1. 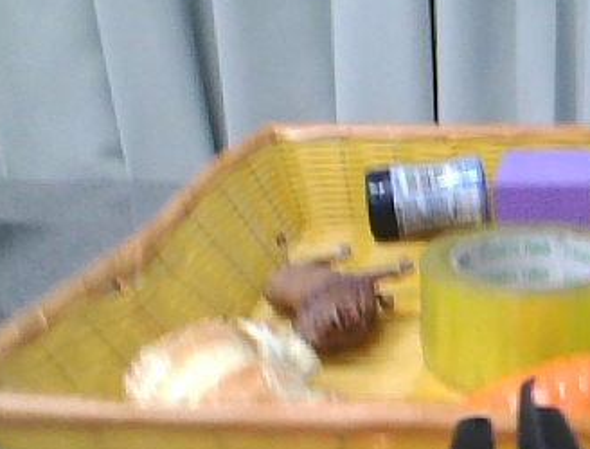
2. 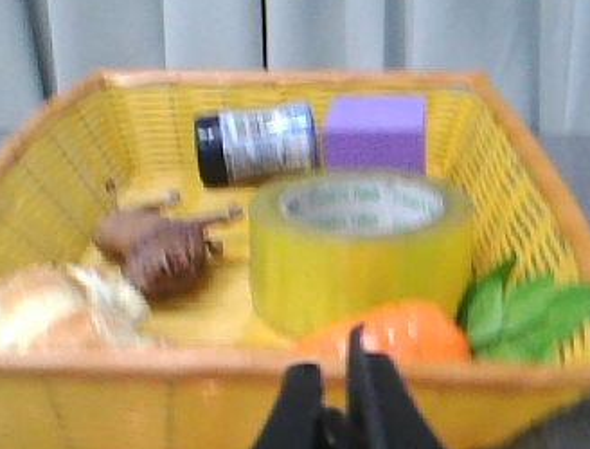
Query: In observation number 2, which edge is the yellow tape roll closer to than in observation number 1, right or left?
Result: Left
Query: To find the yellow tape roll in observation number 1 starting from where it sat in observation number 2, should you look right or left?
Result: Right
